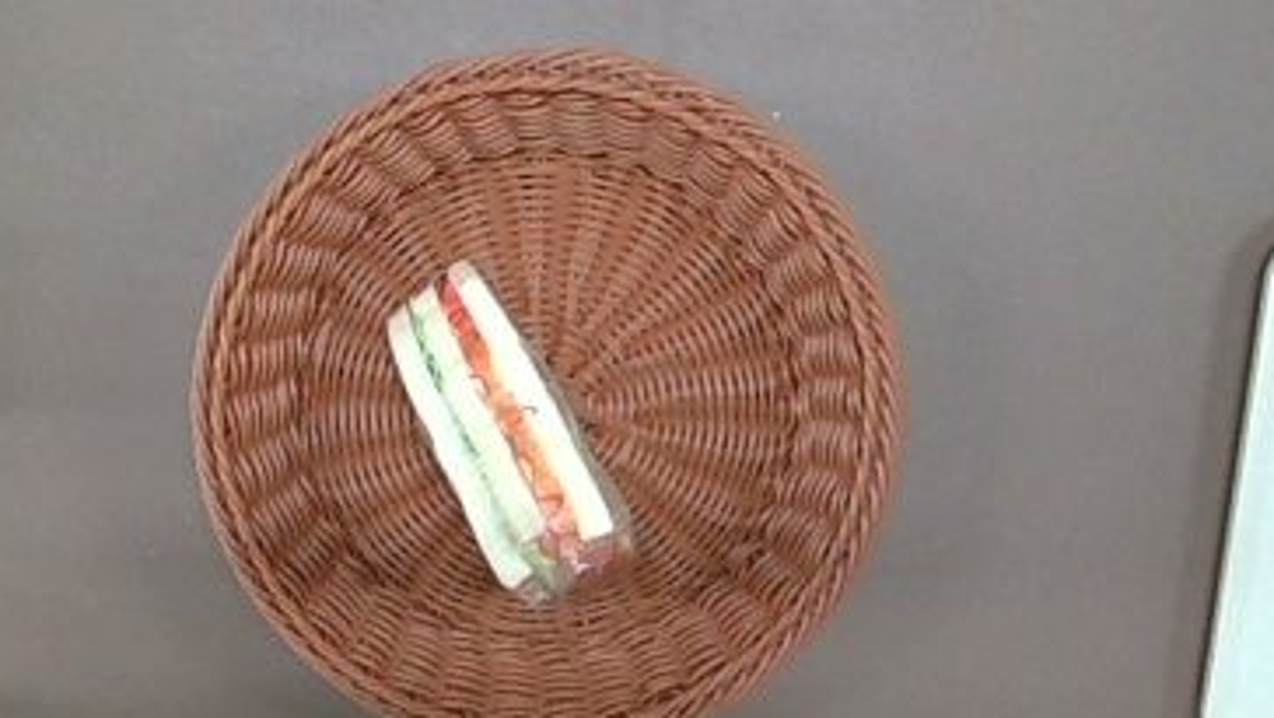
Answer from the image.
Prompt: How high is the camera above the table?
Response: ~617 mm

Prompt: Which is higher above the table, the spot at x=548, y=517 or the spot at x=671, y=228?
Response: the spot at x=548, y=517

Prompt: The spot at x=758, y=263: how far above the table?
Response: ~20 mm

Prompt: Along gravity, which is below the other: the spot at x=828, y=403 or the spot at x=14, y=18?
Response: the spot at x=14, y=18

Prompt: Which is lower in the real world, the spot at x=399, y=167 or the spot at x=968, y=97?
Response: the spot at x=968, y=97

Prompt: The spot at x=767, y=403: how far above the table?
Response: ~16 mm

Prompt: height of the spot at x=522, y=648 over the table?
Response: ~24 mm

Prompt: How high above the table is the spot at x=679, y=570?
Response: ~16 mm

